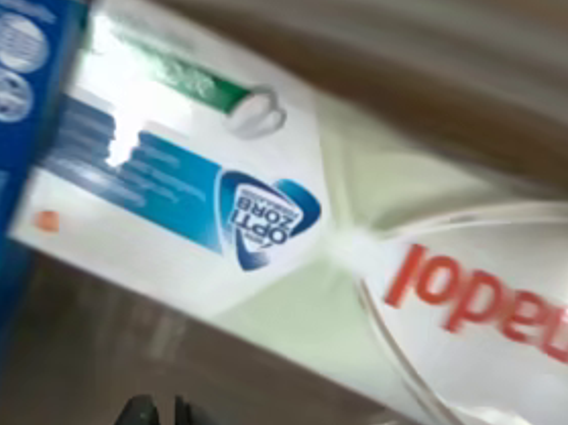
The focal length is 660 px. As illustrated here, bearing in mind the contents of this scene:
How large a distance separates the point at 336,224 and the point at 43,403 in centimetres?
9.5

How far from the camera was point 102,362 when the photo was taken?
0.158 metres

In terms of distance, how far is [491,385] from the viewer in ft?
0.395

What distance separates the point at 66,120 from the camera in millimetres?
112

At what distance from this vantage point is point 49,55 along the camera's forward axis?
0.108 metres

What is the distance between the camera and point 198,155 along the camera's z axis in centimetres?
11.2

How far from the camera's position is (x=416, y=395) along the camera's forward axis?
12.1 centimetres

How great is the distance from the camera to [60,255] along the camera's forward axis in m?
0.117

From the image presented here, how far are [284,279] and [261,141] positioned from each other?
2.4cm

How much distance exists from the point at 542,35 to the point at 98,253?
0.100 m

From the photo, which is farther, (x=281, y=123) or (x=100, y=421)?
(x=100, y=421)

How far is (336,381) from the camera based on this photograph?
0.121 meters

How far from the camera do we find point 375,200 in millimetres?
113

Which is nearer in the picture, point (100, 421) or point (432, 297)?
point (432, 297)

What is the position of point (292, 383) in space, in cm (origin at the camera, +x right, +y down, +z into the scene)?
(0.1, 4.0, 15.8)

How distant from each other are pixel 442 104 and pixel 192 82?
0.060 metres

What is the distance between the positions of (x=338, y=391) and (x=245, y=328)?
0.049m

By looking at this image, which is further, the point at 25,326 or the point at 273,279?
the point at 25,326

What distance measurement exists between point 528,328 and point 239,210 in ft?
0.170

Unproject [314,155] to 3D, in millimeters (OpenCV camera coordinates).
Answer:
(5, -10, 111)

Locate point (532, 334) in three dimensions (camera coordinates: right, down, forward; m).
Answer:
(0.041, 0.020, 0.118)
